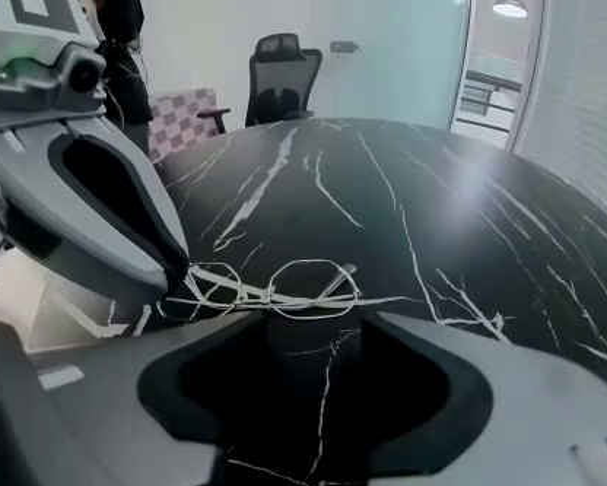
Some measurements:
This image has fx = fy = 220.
Input: Which is further off, pixel (380, 164) or pixel (361, 282)?
Output: pixel (380, 164)
Input: Please determine how far apart pixel (280, 234) and pixel (505, 165) are. Answer in cm.
Output: 43.1
Input: Next: pixel (505, 165) or pixel (288, 75), which is closer to the camera?
Output: pixel (505, 165)
Input: farther from camera: pixel (418, 41) or pixel (493, 136)?
Output: pixel (493, 136)
